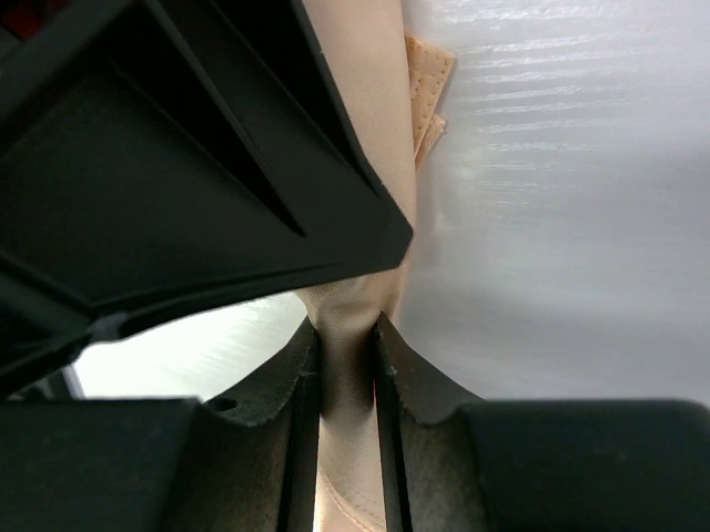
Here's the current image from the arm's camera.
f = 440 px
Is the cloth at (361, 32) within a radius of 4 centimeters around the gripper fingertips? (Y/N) N
